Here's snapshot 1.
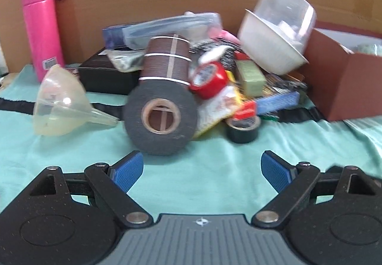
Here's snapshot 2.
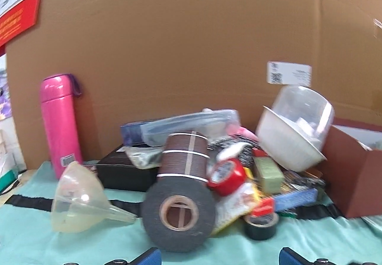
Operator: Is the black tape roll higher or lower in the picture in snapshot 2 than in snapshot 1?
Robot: Lower.
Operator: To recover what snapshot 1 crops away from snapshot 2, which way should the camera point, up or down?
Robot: Up.
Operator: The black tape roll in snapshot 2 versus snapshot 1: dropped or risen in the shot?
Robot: Dropped.
